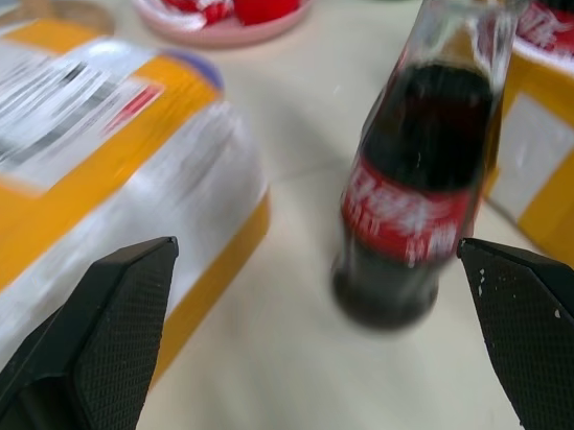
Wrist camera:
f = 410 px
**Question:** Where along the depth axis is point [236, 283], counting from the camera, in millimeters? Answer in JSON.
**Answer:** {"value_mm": 243}

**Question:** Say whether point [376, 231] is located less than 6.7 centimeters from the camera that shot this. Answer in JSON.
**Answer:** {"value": false}

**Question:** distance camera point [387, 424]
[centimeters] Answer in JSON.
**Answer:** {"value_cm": 19.1}

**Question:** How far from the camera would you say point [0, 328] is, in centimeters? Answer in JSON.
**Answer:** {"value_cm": 12.8}

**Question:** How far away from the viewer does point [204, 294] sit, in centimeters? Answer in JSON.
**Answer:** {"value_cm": 21.7}

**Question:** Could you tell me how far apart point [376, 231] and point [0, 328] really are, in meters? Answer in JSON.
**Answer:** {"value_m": 0.134}

